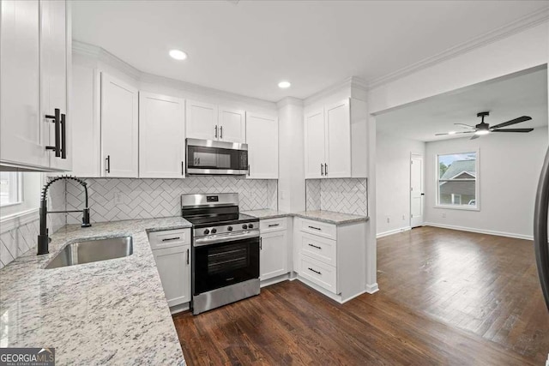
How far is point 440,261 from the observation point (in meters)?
4.00

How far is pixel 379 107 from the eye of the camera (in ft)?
9.25

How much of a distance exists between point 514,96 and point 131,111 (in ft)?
16.5

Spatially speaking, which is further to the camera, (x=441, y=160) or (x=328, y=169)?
(x=441, y=160)

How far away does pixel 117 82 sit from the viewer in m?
2.30

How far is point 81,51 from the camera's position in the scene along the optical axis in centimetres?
205

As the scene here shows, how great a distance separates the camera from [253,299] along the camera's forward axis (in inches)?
108

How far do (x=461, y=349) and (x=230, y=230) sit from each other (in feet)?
7.64

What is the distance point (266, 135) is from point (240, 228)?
4.68 ft

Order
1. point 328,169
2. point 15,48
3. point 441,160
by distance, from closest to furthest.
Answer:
point 15,48
point 328,169
point 441,160

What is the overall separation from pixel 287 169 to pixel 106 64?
2.33 m

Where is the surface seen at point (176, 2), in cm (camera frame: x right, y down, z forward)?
(-67, -124, 159)

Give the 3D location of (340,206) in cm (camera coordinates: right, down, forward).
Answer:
(94, 33, 333)

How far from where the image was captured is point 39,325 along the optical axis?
0.71 metres

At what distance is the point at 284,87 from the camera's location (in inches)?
119

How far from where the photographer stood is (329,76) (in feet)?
8.97

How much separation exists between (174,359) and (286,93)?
10.3ft

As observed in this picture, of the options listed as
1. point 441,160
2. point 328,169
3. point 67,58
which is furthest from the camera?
point 441,160

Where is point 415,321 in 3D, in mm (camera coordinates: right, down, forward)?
(1390, 1369, 2293)

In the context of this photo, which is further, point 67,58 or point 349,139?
point 349,139

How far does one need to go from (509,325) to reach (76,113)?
175 inches

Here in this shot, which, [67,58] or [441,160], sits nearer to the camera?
[67,58]

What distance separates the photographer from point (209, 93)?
9.77 feet
